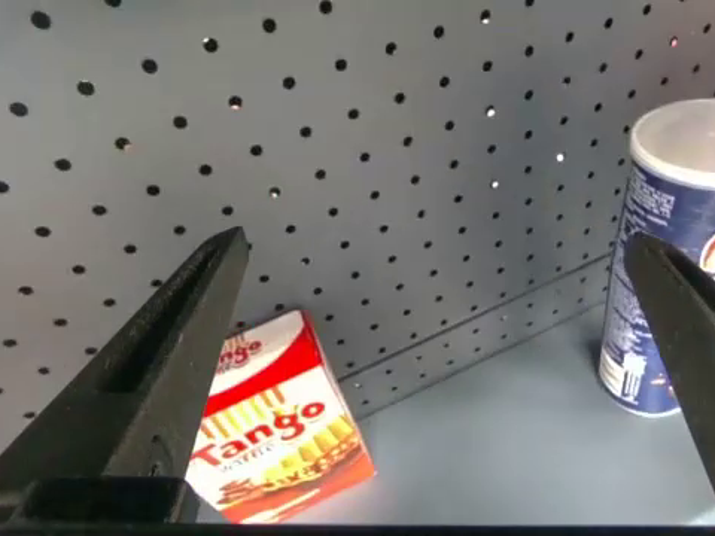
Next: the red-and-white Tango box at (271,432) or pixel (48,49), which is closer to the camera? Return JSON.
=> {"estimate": "pixel (48,49)"}
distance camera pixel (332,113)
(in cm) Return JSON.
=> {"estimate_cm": 23.0}
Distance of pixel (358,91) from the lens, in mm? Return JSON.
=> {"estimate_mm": 226}
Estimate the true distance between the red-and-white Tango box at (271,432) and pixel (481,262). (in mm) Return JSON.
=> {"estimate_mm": 169}
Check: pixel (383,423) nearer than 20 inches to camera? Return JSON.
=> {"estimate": true}
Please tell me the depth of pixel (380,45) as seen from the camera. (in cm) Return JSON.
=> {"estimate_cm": 21.7}
